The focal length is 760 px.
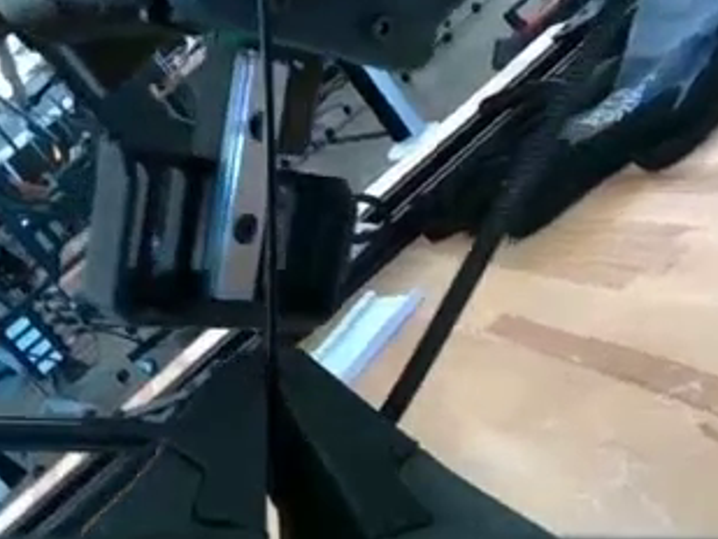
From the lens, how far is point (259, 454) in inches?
2.86

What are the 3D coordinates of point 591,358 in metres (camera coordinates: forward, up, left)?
(0.337, -0.037, -0.093)

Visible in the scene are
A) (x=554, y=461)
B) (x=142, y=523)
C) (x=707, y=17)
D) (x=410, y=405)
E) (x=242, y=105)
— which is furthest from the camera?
(x=707, y=17)

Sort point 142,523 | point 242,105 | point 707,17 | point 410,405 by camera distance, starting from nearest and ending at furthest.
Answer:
point 142,523 < point 242,105 < point 410,405 < point 707,17

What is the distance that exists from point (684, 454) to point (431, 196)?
314mm

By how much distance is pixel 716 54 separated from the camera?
0.460 m

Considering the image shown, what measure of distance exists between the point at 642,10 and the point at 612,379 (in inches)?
12.25

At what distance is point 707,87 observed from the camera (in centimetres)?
44.3

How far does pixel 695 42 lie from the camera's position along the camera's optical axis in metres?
0.474

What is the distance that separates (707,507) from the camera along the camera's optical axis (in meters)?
0.247

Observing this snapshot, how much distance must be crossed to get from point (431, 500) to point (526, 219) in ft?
1.336

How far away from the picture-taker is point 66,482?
0.564 metres

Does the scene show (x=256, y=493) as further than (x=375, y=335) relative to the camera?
No

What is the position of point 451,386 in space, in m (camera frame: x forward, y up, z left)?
(0.382, -0.057, -0.042)

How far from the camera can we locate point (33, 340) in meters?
2.076

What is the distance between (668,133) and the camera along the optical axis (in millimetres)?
436

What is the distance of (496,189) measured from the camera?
1.627 feet

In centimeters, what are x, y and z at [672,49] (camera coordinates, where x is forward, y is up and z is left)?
(48.6, 12.9, -17.9)

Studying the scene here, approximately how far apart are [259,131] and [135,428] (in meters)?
0.422

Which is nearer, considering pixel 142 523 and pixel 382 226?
pixel 142 523

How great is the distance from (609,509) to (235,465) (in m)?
0.225

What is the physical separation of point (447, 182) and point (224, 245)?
417mm

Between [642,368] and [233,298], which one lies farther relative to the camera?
[642,368]
